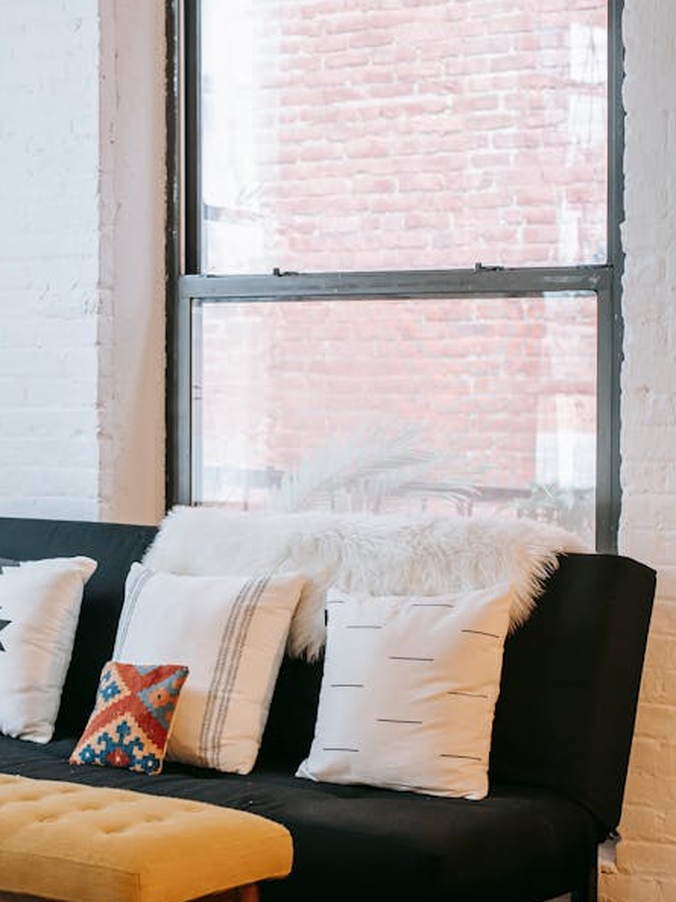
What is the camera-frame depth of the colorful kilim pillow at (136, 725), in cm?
413.7
